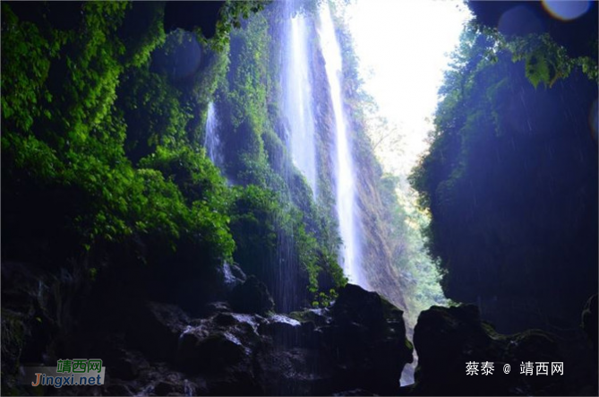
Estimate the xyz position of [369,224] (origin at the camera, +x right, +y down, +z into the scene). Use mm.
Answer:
(4611, 1714, 30953)

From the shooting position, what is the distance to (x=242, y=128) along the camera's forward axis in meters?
16.8

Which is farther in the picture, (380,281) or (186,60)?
(380,281)

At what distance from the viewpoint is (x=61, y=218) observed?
6410mm

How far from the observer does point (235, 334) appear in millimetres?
8273

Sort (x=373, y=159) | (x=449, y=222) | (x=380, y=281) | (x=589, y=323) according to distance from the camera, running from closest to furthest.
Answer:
(x=589, y=323)
(x=449, y=222)
(x=380, y=281)
(x=373, y=159)

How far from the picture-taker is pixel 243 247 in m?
11.9

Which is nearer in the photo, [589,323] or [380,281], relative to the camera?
[589,323]

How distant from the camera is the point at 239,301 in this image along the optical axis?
9703 mm

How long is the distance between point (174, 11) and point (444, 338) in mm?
8049

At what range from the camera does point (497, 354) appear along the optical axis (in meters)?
9.53

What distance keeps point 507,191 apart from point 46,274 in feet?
46.2

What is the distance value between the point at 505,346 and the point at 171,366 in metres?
6.68

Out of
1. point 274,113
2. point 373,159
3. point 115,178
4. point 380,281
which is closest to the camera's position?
point 115,178

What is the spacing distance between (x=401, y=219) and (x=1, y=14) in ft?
114

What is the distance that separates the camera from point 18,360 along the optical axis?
5.02 m

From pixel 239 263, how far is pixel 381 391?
4.53 metres

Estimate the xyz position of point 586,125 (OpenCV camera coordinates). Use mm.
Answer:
(8459, -2134, 13797)

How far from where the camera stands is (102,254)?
24.3 ft

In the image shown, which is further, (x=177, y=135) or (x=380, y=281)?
(x=380, y=281)

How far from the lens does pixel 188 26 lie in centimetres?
686

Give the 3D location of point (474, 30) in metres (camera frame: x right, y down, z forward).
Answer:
(3.06, -2.95, 8.20)

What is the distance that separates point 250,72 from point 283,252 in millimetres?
8084
